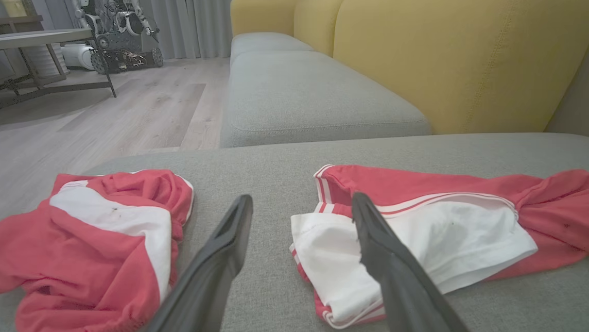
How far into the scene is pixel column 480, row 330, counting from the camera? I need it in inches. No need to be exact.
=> 7in
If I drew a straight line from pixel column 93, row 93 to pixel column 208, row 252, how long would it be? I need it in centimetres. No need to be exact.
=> 259cm
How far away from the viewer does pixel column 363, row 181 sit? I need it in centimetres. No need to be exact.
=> 27cm
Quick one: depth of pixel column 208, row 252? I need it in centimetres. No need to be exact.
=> 7cm
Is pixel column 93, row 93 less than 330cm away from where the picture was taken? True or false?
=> True
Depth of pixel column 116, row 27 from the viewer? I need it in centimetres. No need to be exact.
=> 273cm
